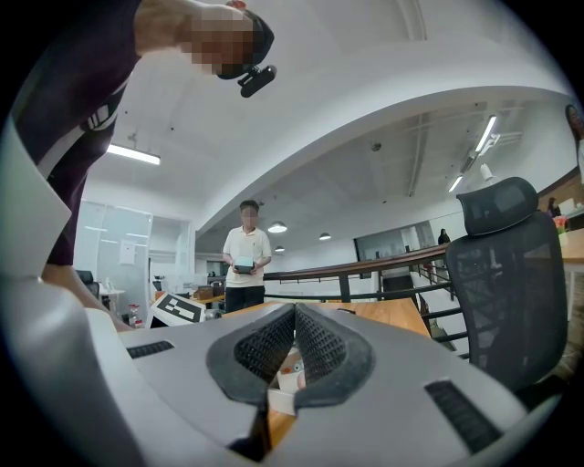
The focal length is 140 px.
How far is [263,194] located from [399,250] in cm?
566.2

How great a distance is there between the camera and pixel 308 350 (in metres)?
0.08

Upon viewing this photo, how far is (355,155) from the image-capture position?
2784 millimetres

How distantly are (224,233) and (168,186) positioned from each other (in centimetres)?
315.1

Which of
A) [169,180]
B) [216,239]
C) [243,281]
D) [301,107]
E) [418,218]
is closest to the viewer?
[243,281]

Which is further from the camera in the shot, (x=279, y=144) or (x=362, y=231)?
(x=362, y=231)

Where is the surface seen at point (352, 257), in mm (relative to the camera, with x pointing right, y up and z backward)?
(2627, -1074, -5742)

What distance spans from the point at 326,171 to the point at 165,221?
449.7cm

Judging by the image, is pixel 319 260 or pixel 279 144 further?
pixel 319 260

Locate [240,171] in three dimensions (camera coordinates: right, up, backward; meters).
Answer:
(-0.932, 1.091, -2.239)

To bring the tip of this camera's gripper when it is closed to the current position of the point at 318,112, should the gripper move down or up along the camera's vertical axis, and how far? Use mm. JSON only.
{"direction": "up", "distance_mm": 1550}

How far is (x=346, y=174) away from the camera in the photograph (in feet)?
11.27

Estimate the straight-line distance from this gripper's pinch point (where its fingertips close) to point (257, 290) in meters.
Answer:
1.45

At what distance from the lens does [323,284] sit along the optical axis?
5.65 metres

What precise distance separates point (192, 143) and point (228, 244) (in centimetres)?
277.9

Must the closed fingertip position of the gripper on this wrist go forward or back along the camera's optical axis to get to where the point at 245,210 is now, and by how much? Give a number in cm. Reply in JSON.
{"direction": "forward", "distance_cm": 136.0}

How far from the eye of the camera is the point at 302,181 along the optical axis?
3.62 m

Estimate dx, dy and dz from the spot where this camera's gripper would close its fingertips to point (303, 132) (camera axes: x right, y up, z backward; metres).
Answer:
(0.133, 1.278, -1.348)

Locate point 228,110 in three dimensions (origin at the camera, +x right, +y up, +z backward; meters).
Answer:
(-1.193, 2.274, -1.911)

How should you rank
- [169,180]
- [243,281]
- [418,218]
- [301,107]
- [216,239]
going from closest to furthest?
[243,281] < [301,107] < [169,180] < [418,218] < [216,239]

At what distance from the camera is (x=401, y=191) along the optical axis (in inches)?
165.25

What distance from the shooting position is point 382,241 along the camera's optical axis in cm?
530.8

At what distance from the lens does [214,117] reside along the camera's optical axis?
1967 mm

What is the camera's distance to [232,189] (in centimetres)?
231.8

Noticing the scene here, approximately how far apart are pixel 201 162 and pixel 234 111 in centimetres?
162.8

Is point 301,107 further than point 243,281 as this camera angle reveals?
Yes

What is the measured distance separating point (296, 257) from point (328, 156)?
493.0 centimetres
